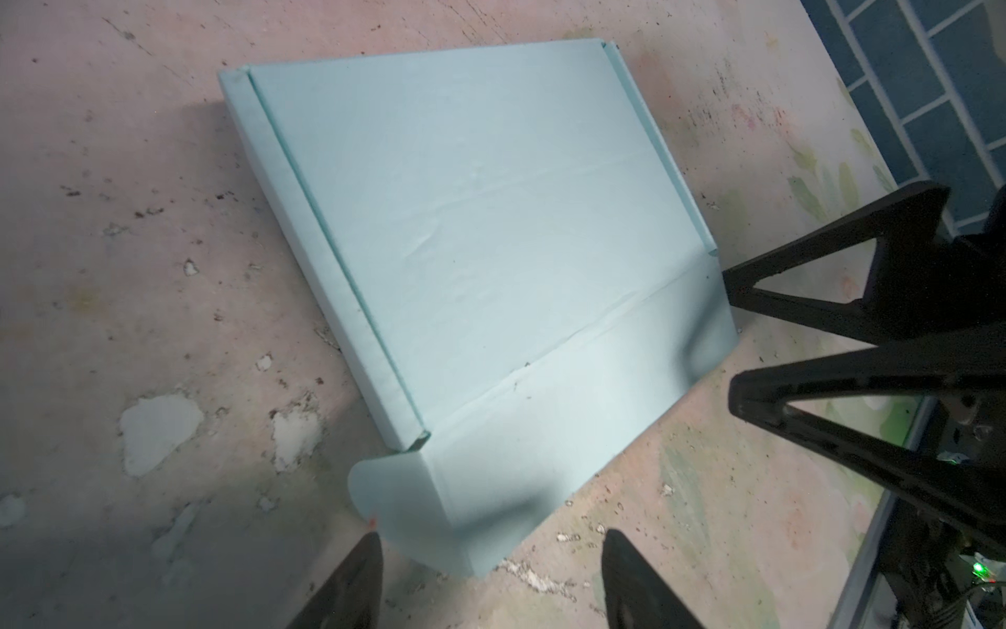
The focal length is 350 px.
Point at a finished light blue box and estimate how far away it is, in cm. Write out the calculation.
Location: (483, 204)
Edges: (432, 52), (571, 492)
Size in pixels = √((571 − 432)² + (492 − 52)²) = 461 px
Real size ≈ 14.3 cm
Depth = focal length × real size / size in pixels = 350 × 14.3 / 461 = 10.9 cm
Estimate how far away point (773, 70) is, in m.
0.318
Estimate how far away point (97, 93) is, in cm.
11.4
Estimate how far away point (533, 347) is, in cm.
11.0
